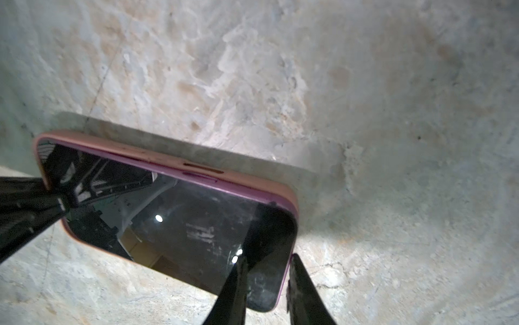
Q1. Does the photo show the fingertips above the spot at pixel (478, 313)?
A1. Yep.

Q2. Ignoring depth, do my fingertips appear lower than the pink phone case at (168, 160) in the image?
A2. Yep.

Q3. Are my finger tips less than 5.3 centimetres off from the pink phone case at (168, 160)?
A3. Nope.

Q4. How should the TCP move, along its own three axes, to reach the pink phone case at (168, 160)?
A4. 5.0 centimetres left, 4.4 centimetres up, 2.4 centimetres forward.

